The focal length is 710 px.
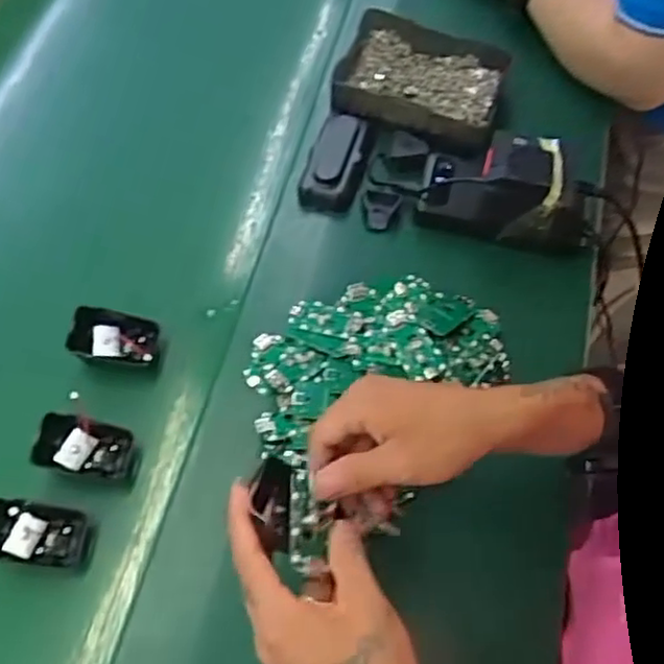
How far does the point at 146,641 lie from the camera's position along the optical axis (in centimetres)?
49.6

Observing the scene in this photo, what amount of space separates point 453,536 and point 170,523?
0.22m

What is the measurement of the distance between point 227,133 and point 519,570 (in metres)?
1.12

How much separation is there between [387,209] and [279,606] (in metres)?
0.40

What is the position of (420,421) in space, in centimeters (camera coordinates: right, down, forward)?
(5.3, 5.4, 42.9)

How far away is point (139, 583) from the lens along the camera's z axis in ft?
1.67

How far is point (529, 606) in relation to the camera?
549 millimetres

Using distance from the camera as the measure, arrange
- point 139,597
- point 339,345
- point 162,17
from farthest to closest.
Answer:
1. point 162,17
2. point 339,345
3. point 139,597

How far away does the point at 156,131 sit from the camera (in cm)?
133.4

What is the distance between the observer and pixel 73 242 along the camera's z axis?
4.269ft

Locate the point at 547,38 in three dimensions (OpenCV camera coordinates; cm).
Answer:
(23.4, -31.8, 76.6)

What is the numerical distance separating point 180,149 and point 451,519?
3.486 ft

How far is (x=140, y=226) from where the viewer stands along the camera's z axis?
1439 millimetres

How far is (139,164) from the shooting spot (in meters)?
1.35

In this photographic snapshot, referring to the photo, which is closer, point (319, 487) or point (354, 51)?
point (319, 487)

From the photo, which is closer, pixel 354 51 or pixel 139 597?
pixel 139 597

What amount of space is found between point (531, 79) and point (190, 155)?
2.776ft

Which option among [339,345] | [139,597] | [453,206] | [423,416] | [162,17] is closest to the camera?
[423,416]

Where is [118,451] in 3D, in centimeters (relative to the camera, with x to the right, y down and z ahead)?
(-16.7, 9.3, 55.2)

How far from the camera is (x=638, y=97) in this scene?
0.73 m

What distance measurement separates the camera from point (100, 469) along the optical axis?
21.46 inches

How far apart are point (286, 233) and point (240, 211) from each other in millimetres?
935

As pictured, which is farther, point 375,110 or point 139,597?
point 375,110
